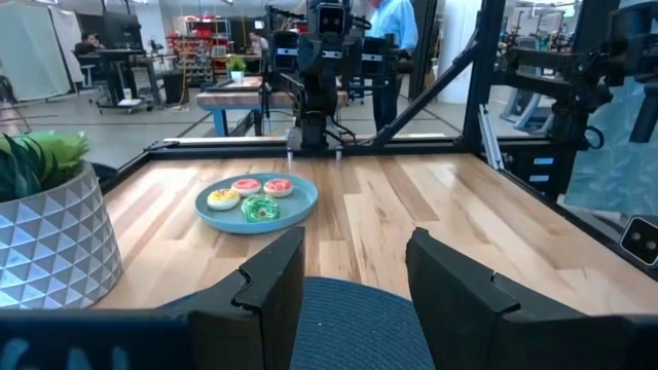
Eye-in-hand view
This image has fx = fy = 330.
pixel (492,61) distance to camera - 0.739 metres
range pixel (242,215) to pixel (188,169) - 0.270 metres
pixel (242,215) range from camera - 0.505 metres
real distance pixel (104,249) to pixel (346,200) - 0.340 metres
